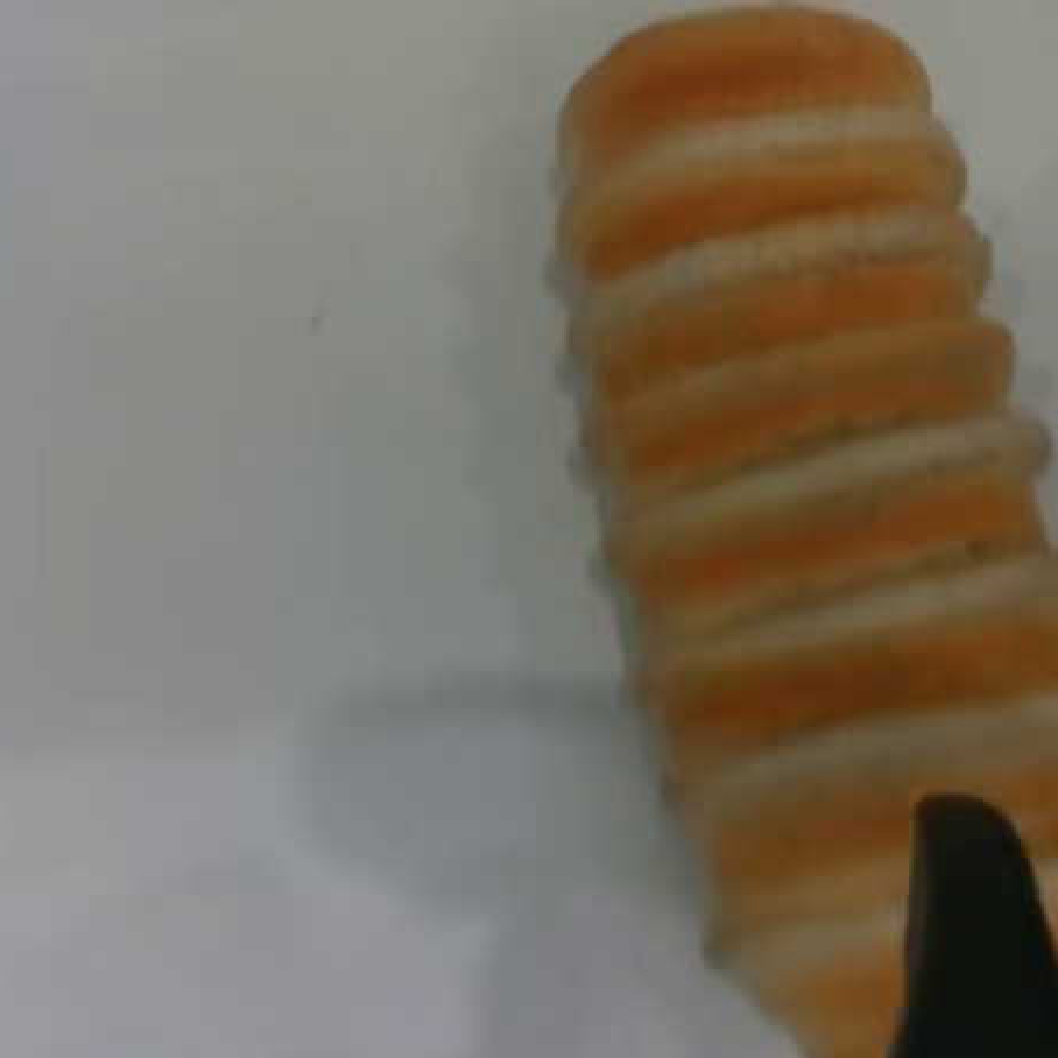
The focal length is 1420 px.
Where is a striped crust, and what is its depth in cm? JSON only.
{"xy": [709, 68], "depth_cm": 20.7}
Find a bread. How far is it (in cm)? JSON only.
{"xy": [849, 581], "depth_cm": 18.6}
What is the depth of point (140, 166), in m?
0.231
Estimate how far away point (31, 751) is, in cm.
21.2
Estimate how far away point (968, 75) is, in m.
0.247
